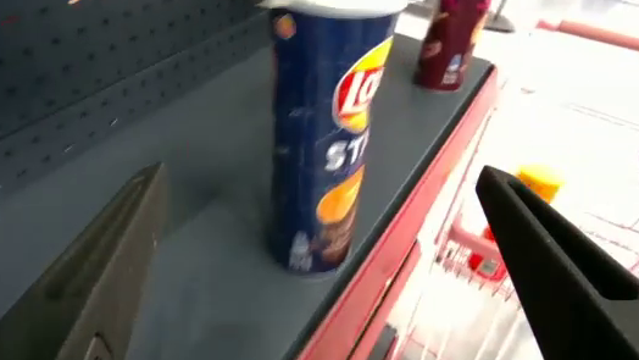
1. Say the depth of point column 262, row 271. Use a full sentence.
The photo places point column 262, row 271 at a depth of 11.8 inches.
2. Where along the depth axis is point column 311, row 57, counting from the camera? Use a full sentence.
The photo places point column 311, row 57 at a depth of 7.6 inches.
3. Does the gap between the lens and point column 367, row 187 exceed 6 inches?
Yes
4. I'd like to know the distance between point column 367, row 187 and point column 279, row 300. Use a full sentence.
The estimated distance from point column 279, row 300 to point column 367, row 187 is 5.8 inches.
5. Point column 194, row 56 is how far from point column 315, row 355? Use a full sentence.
Point column 315, row 355 and point column 194, row 56 sit about 15.2 inches from each other.
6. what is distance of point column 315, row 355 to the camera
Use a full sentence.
The z-distance from the camera to point column 315, row 355 is 10.4 inches.
